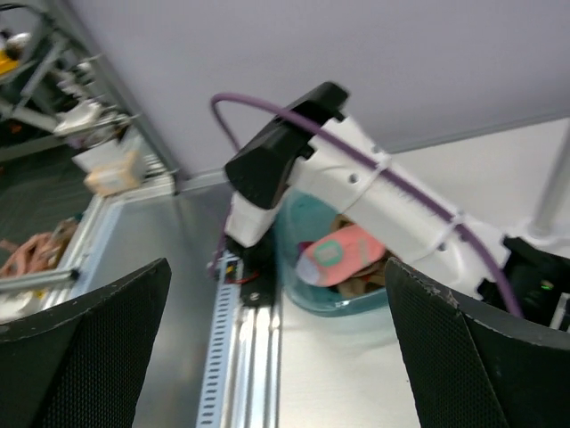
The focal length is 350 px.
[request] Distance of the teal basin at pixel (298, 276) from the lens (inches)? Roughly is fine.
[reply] 24
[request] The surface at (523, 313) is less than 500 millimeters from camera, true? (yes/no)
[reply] Yes
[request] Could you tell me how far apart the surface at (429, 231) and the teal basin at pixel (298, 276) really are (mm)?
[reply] 354
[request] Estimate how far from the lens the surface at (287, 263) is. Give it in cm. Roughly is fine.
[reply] 61
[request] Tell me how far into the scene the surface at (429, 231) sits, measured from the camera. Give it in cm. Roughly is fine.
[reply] 27
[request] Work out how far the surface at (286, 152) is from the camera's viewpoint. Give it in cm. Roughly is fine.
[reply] 27
